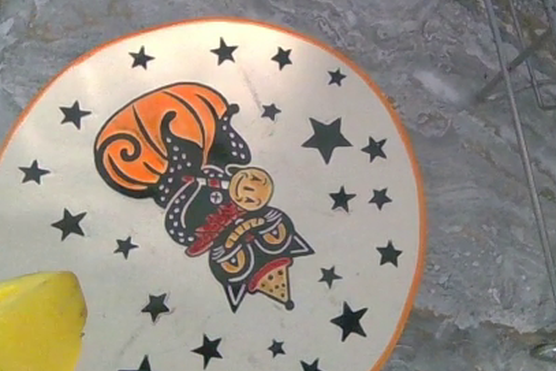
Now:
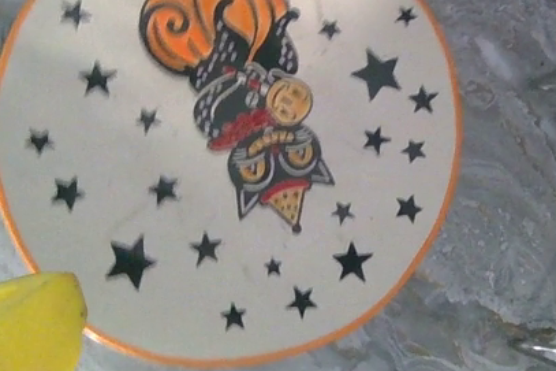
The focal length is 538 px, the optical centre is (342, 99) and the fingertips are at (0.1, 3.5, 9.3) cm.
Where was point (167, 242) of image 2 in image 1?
[171, 355]
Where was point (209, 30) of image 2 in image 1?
[160, 148]
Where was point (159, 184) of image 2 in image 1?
[150, 303]
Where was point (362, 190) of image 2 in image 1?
[342, 250]
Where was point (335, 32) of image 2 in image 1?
[276, 112]
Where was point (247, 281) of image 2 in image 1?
[255, 369]
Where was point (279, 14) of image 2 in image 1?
[220, 112]
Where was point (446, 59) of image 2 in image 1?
[383, 105]
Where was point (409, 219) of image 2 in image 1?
[392, 264]
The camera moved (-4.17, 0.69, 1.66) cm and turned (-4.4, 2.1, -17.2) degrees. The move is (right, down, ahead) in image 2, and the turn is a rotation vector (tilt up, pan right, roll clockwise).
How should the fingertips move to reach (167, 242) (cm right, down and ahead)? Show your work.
Same point in image 1: (171, 355)
Lens distortion: small
With the camera's turn undone = (171, 355) rotated by (4.4, -2.1, 17.2) degrees = (93, 247)
Shift in x = 93 − 167 = -74 px
Pixels from centre = 93 − 342 = -249 px
Depth = (focal length × move right − pixels from centre × move ahead) / shift = (538 × (-4.17) − (-249) × 1.66) / (-74) = (-2243.46 − (-413.34)) / (-74) = -1830.12 / (-74) = 24.7 cm
Right of the camera = (x − centre x) × depth / focal length = (167 − 342) × 24.7 / 538 = -8.0 cm
Down from the camera = (y − centre y) × depth / focal length = (242 − 99) × 24.7 / 538 = 6.6 cm
From the fingertips = (right, down, depth) − fingertips = (-8.0, 6.6, 24.7) − (0.1, 3.5, 9.3) = (-8.1, 3.1, 15.4) cm
If I closed now, would that point be between the fingertips? no
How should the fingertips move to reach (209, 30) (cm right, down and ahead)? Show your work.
Same point in image 1: (160, 148)
Lens distortion: small
With the camera's turn undone = (160, 148) rotated by (4.4, -2.1, 17.2) degrees = (138, 48)
Shift in x = 138 − 209 = -71 px
Pixels from centre = 138 − 342 = -204 px
Depth = (focal length × move right − pixels from centre × move ahead) / shift = (538 × (-4.17) − (-204) × 1.66) / (-71) = (-2243.46 − (-338.64)) / (-71) = -1904.82 / (-71) = 26.8 cm
Right of the camera = (x − centre x) × depth / focal length = (209 − 342) × 26.8 / 538 = -6.6 cm
Down from the camera = (y − centre y) × depth / focal length = (30 − 99) × 26.8 / 538 = -3.4 cm
From the fingertips = (right, down, depth) − fingertips = (-6.6, -3.4, 26.8) − (0.1, 3.5, 9.3) = (-6.7, -6.9, 17.5) cm
If I closed now, would that point be between the fingertips? no
